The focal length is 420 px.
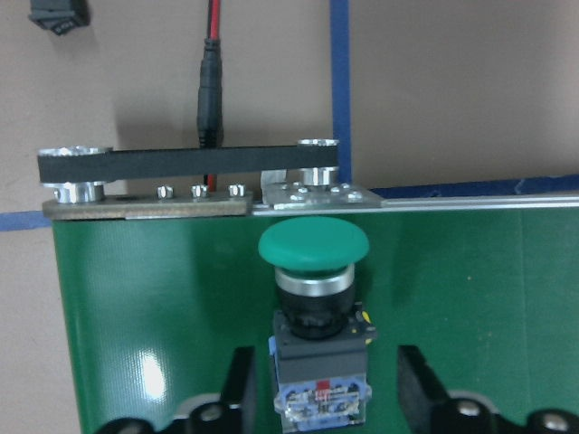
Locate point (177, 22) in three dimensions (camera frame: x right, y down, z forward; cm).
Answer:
(-5.8, -10.0, 21.3)

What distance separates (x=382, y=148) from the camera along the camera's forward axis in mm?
237

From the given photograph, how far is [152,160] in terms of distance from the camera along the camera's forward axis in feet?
0.547

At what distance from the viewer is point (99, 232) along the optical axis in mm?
161

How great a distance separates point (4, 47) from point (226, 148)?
130 mm

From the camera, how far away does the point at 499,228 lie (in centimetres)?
17.7

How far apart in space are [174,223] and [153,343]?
51mm

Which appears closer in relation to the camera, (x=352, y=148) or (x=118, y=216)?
(x=118, y=216)

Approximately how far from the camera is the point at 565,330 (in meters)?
0.190

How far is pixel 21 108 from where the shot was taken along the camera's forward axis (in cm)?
21.5

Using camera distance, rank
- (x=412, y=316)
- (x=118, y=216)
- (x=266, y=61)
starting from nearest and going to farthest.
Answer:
1. (x=118, y=216)
2. (x=412, y=316)
3. (x=266, y=61)

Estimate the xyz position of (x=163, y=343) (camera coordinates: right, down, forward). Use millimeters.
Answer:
(-53, 51, 173)

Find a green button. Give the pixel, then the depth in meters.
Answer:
(315, 256), 0.147 meters

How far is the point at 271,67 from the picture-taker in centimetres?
22.2

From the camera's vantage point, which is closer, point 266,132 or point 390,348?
point 390,348

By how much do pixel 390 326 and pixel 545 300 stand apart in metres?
0.071

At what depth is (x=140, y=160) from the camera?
6.51 inches

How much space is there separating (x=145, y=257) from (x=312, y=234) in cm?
6.6
